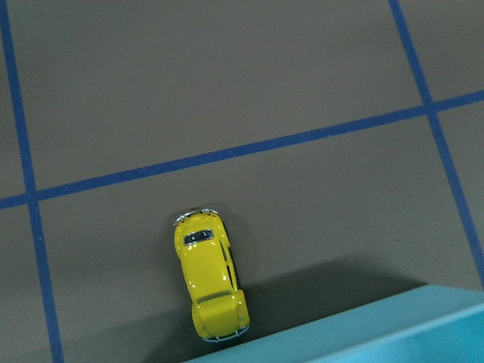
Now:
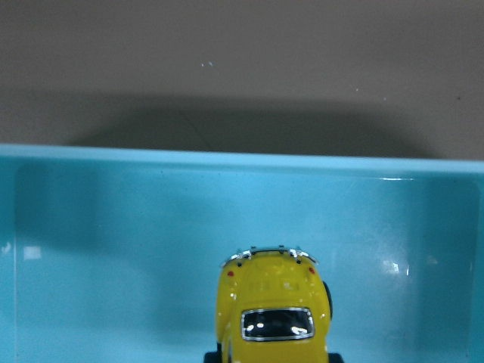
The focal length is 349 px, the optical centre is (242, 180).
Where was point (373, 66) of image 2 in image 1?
[333, 246]
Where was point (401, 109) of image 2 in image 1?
[361, 266]
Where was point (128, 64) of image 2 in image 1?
[176, 302]
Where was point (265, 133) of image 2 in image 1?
[280, 315]
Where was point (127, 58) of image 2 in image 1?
[174, 298]
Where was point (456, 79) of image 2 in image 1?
[388, 234]
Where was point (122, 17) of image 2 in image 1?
[162, 272]
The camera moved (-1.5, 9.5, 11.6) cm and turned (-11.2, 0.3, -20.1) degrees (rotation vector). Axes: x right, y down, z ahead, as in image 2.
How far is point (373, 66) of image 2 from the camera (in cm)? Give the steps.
In image 1: (333, 246)
Lens distortion: small
With the camera's turn undone = (333, 246) rotated by (11.2, -0.3, 20.1) degrees = (313, 204)
Parallax in y = 204 − 66 = 138 px
Pixels from centre = 204 − 180 = 24 px
Depth = (focal length × move down − pixels from centre × move ahead) ÷ parallax = (349 × 9.5 − 24 × 11.6) ÷ 138 = (3315.5 − 278.4) ÷ 138 = 3037.1 ÷ 138 = 22.0 cm
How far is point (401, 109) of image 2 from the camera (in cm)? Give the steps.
In image 1: (361, 266)
Lens distortion: small
With the camera's turn undone = (361, 266) rotated by (11.2, -0.3, 20.1) degrees = (331, 231)
Parallax in y = 231 − 109 = 122 px
Pixels from centre = 231 − 180 = 51 px
Depth = (focal length × move down − pixels from centre × move ahead) ÷ parallax = (349 × 9.5 − 51 × 11.6) ÷ 122 = (3315.5 − 591.6) ÷ 122 = 2723.9 ÷ 122 = 22.3 cm
